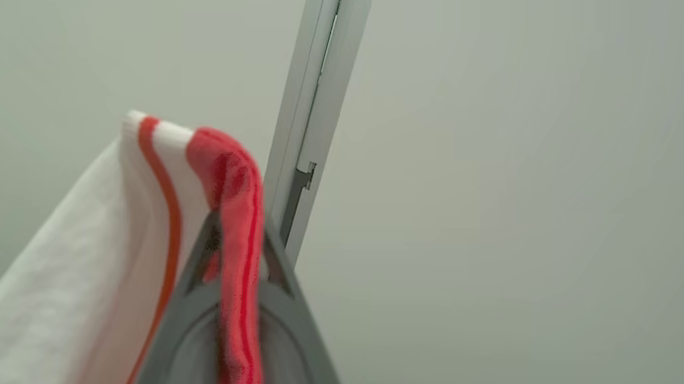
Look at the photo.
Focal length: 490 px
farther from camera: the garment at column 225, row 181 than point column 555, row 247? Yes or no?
no
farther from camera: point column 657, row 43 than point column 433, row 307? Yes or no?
no
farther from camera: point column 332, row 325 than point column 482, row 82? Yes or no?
yes
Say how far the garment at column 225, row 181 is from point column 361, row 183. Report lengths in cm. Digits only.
48.5
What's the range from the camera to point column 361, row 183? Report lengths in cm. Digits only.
57.4
